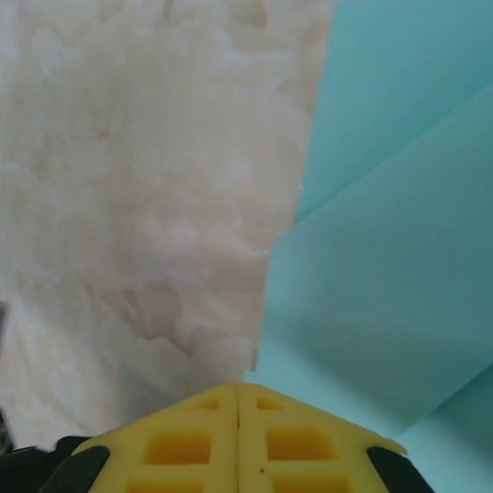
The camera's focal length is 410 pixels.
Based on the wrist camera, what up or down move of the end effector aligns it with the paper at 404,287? 2.5 centimeters up.
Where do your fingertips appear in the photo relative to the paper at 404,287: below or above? Below.
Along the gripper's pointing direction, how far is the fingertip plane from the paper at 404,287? 1.0 centimeters.
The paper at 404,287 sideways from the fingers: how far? 3.7 centimeters to the right.
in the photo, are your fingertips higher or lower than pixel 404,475 Higher.
